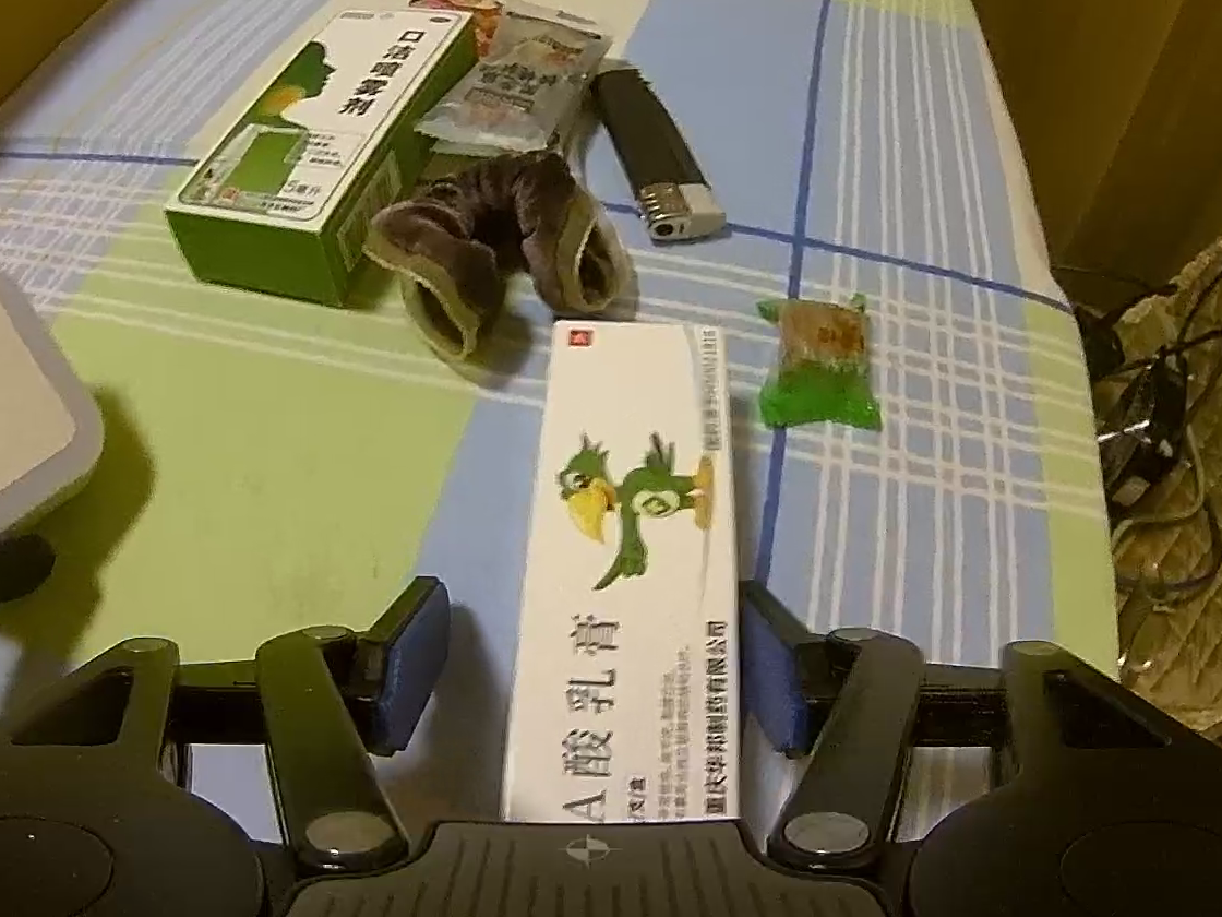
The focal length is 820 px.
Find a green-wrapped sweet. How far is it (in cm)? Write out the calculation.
Pixel: (818, 361)
Edge pixels: (819, 422), (820, 301)
Size in pixels = √((820 − 819)² + (422 − 301)²) = 121 px
Real size ≈ 3.1 cm
Depth = focal length × real size / size in pixels = 820 × 3.1 / 121 = 21.0 cm
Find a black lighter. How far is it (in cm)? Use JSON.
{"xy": [653, 154], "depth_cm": 24.9}
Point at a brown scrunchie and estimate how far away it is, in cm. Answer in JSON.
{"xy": [495, 257], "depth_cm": 19.8}
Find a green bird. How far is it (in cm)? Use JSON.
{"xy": [642, 508], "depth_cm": 15.2}
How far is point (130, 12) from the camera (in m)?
0.349
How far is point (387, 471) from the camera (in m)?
0.192
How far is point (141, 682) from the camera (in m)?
0.076
